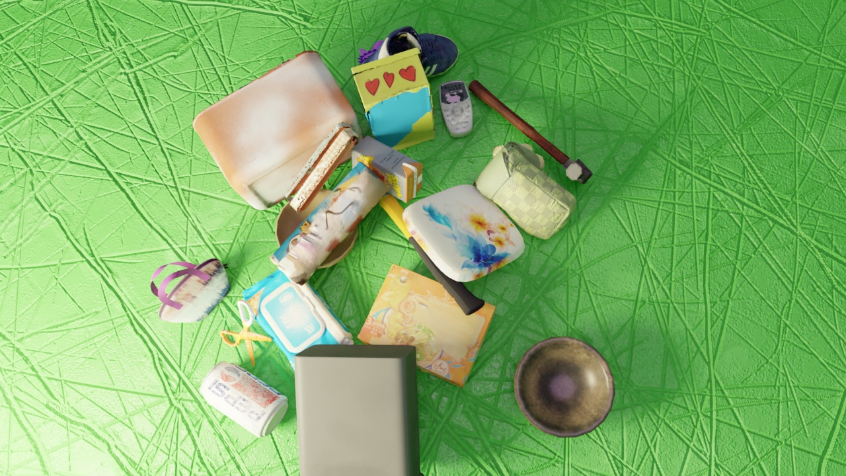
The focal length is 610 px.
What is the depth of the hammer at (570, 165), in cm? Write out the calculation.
Edges: (473, 80), (587, 180)
True span parallel to the image plane ≈ 28.4 cm
Apparent span = √((587 − 473)² + (180 − 80)²) = 152 px
Distance from the camera = focal length × true span ÷ apparent span = 610 × 28.4 ÷ 152 = 114.0 cm
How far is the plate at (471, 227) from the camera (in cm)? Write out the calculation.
Edges: (433, 194), (496, 270)
True span parallel to the image plane ≈ 17.4 cm
Apparent span = √((496 − 433)² + (270 − 194)²) = 99 px
Distance from the camera = focal length × true span ÷ apparent span = 610 × 17.4 ÷ 99 = 107.2 cm
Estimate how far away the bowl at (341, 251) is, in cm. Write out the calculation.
Edges: (287, 203), (329, 267)
True span parallel to the image plane ≈ 14.1 cm
Apparent span = √((329 − 287)² + (267 − 203)²) = 77 px
Distance from the camera = focal length × true span ÷ apparent span = 610 × 14.1 ÷ 77 = 111.7 cm
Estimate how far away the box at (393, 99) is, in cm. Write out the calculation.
Edges: (384, 58), (412, 145)
True span parallel to the image plane ≈ 16.4 cm
Apparent span = √((412 − 384)² + (145 − 58)²) = 91 px
Distance from the camera = focal length × true span ÷ apparent span = 610 × 16.4 ÷ 91 = 109.9 cm
